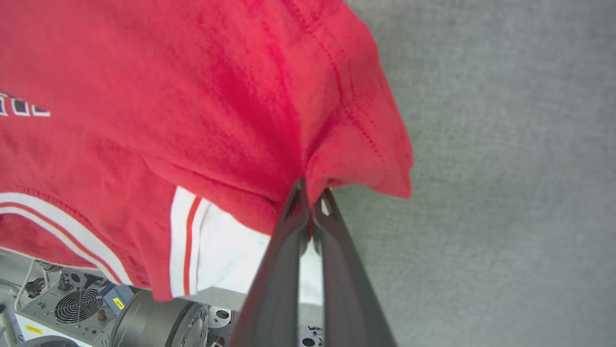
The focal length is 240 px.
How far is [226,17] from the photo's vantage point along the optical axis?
4.06 inches

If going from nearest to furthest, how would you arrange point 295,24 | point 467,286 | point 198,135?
point 295,24 < point 198,135 < point 467,286

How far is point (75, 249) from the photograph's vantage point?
16.4 centimetres

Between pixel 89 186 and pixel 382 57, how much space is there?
0.185 m

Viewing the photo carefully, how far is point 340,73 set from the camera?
0.101m

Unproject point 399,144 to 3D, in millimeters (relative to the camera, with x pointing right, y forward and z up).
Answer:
(45, 115, 13)

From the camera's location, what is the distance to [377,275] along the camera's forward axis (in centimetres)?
15.4

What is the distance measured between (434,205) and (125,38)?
0.178m

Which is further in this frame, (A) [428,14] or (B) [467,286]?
(B) [467,286]

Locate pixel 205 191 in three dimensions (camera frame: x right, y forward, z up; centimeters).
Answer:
(-5.5, 12.8, -1.1)

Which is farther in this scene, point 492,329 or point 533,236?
point 492,329

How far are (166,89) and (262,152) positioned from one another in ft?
0.185

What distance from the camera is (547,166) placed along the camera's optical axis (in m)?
0.118

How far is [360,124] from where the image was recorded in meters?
0.107

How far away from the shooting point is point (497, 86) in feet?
0.353

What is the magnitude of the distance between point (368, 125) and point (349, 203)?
0.049 meters

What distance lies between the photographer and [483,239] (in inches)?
5.34

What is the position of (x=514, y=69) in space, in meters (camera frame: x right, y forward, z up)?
(0.096, 0.105, 0.047)

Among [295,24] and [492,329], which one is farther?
[492,329]

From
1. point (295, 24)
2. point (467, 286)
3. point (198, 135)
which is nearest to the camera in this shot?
point (295, 24)

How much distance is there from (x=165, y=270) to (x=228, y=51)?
0.146 metres

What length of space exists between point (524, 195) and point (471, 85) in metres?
0.070

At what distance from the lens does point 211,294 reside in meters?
0.171
